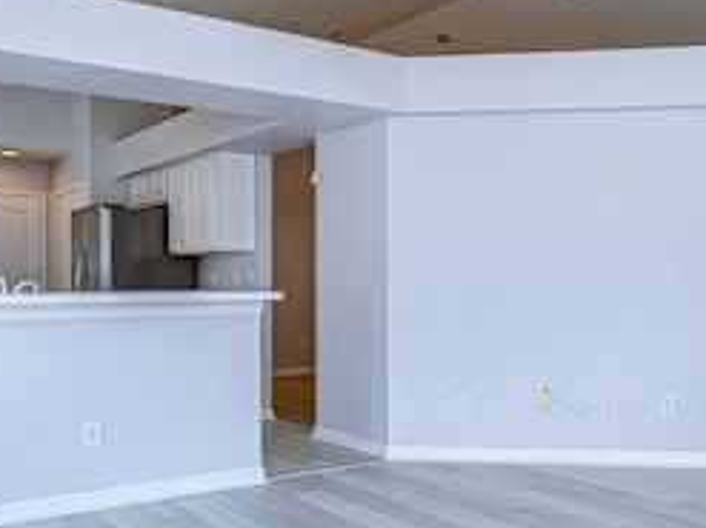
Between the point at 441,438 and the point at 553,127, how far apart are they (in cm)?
194

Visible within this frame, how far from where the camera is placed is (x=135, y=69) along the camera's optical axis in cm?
404

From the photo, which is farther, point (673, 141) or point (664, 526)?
point (673, 141)

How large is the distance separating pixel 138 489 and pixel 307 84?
2.25 meters

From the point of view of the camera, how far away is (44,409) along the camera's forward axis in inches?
157

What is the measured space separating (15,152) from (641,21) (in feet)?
18.2

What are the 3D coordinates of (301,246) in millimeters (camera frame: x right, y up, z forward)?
(-562, 192, 9557)

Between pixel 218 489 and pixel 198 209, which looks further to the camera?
pixel 198 209

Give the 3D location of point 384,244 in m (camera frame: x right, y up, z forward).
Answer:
(0.19, 0.12, 5.22)

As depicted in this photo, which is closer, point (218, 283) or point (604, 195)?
point (604, 195)

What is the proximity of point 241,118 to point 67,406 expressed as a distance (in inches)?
98.0

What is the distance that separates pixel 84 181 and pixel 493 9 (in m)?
3.83

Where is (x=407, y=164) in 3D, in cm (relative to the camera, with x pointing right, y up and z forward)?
(33, 60, 517)

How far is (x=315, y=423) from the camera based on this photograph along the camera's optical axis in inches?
239

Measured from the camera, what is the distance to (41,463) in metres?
3.96

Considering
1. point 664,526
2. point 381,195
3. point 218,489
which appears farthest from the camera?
point 381,195

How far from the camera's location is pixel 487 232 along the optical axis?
5094mm

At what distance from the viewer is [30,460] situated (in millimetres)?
3935

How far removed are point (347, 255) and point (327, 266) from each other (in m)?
0.27

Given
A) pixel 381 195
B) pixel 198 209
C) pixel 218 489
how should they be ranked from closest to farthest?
pixel 218 489, pixel 381 195, pixel 198 209

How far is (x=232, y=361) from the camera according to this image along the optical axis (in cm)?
457

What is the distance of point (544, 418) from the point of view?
5023mm

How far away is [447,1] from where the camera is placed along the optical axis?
6.89 m
